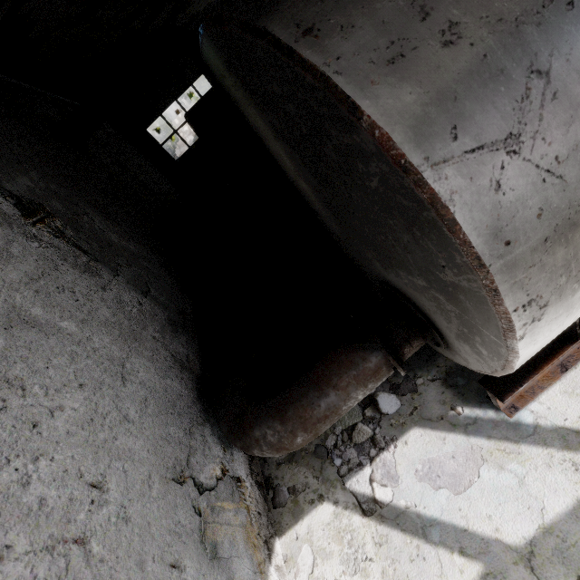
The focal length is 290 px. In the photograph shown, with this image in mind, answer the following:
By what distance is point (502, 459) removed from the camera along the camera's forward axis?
8.37 feet

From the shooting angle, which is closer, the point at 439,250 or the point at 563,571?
the point at 439,250

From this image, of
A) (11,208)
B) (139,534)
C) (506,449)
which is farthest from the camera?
(11,208)

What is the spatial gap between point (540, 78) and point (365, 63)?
0.64 m

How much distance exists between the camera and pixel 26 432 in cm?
203

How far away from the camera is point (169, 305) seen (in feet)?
17.5

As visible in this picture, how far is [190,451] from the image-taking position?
124 inches

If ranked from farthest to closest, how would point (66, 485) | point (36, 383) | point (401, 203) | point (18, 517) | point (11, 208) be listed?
point (11, 208) > point (36, 383) > point (66, 485) > point (18, 517) > point (401, 203)

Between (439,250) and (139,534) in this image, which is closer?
(439,250)

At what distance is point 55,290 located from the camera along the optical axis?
3.27 meters

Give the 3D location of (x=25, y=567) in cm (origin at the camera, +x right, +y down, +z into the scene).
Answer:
(-143, 150, 157)

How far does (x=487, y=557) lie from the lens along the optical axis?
2.25 meters

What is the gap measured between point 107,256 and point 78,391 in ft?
9.41

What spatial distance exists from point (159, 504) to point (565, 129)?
3.49 metres

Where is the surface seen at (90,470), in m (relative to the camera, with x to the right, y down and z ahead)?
(-1.51, 1.36, 2.19)

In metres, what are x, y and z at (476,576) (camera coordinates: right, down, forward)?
(1.43, 2.20, 2.23)

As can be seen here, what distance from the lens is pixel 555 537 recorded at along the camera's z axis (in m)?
2.12

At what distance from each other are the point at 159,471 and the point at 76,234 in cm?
380

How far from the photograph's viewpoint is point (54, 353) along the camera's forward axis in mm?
2672

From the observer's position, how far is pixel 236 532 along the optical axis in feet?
9.41

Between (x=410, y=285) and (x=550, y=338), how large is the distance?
87 cm

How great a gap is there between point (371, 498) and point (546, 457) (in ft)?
5.22

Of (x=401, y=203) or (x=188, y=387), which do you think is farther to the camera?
(x=188, y=387)
